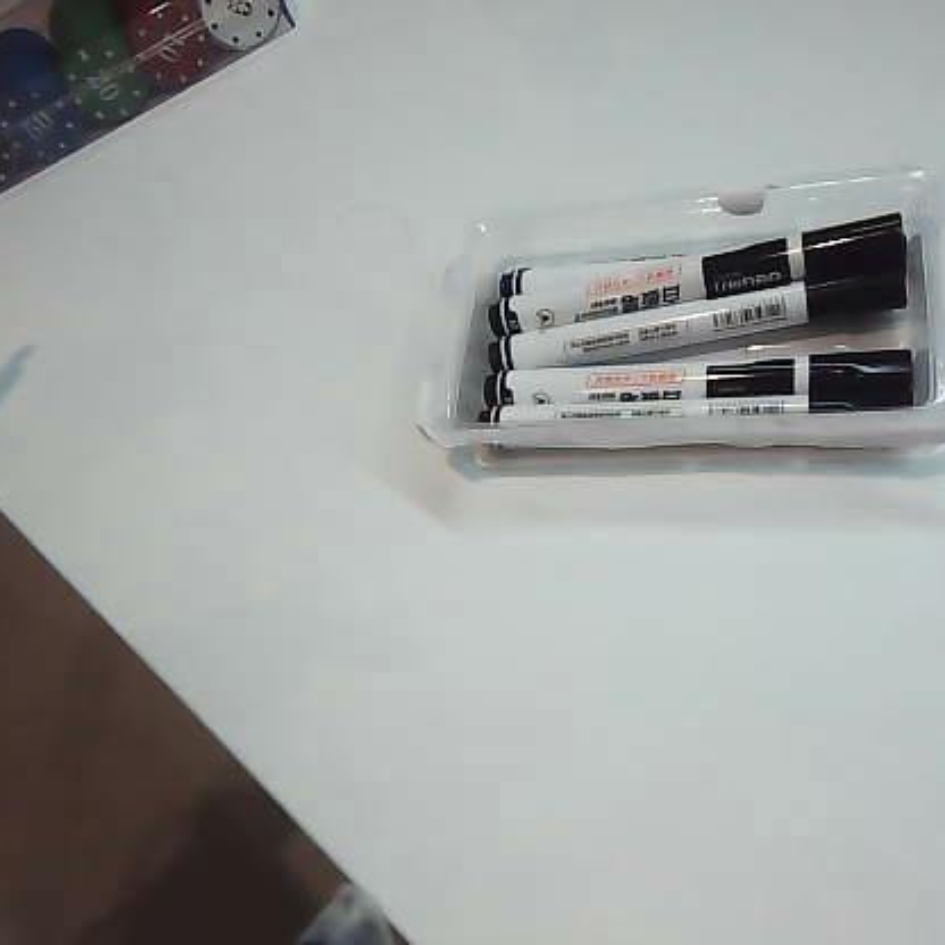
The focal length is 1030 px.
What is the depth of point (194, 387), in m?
0.442
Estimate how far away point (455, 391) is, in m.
0.367
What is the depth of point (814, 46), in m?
0.425
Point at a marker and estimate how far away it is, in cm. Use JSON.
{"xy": [546, 296], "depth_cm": 38.2}
